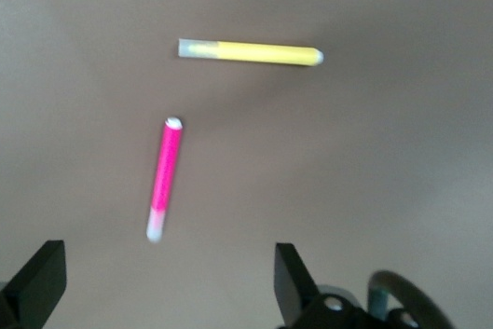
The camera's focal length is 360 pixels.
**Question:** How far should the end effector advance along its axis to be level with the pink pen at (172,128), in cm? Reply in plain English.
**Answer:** Projected onto the approach axis, the distance from the fingertips to the pink pen at (172,128) comes to 18.4 centimetres.

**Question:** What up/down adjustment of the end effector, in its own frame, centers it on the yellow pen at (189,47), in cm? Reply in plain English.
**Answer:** The gripper's vertical error to the yellow pen at (189,47), expressed in its own frame, is 10.5 centimetres up.

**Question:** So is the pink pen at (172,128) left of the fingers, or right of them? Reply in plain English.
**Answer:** Relative to the gripper, the pink pen at (172,128) is on the left.

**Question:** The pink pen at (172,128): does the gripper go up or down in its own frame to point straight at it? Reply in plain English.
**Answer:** To aim directly at the pink pen at (172,128), the end effector must shift, in its own frame, up.

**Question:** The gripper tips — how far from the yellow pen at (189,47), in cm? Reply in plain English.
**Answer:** The distance separating the yellow pen at (189,47) from the fingertips is 20.0 centimetres.

